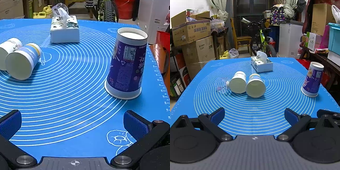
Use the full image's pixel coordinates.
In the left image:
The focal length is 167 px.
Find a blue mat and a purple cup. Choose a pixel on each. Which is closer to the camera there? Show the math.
Blue mat: at (71, 95), depth ~ 32.7 cm
Purple cup: at (125, 65), depth ~ 28.0 cm
Compare the depths: 28.0 < 32.7
Answer: purple cup
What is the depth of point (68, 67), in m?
0.407
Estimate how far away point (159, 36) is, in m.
1.023
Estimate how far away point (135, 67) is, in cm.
27.9
